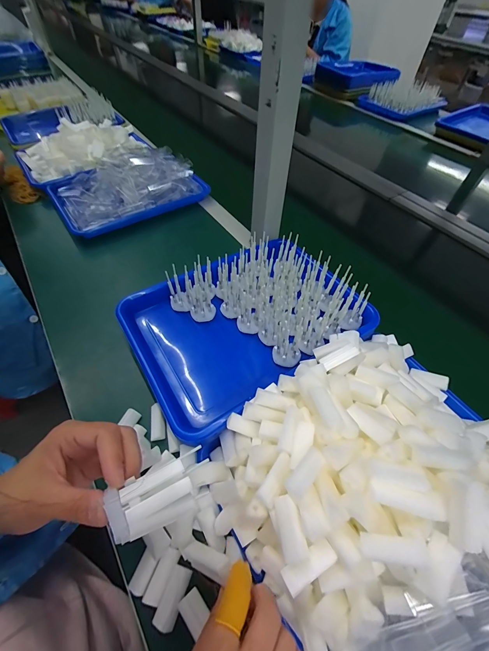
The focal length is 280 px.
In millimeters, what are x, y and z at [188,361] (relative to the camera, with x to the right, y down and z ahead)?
(-80, 50, 398)

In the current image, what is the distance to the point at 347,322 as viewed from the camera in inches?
16.55

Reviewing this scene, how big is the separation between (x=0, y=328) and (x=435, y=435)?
37.04 inches

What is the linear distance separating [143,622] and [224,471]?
0.143 meters

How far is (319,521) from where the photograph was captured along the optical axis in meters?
0.224

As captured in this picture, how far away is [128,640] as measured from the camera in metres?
0.338

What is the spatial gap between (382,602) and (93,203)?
0.774 m

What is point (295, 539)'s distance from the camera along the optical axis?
228 mm

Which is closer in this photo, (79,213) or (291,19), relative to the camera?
(291,19)

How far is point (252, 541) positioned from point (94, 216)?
656 mm

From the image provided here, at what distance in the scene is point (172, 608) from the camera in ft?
0.872

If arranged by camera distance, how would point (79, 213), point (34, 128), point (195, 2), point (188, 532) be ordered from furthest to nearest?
point (195, 2), point (34, 128), point (79, 213), point (188, 532)

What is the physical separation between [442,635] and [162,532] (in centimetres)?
24.0

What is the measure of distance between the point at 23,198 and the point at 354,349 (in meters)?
0.825

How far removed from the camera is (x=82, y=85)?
1.207m

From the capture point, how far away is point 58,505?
0.645ft

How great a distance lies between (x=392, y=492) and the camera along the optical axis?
225mm

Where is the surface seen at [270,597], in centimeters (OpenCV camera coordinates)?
(2.0, 21.4, 22.2)

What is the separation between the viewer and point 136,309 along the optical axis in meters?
0.435

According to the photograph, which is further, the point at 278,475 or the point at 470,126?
the point at 470,126

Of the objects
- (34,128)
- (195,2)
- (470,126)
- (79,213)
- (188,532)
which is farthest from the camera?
(195,2)

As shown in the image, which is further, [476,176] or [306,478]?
[476,176]

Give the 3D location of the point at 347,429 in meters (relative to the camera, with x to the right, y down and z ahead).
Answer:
(0.096, 0.098, 0.262)
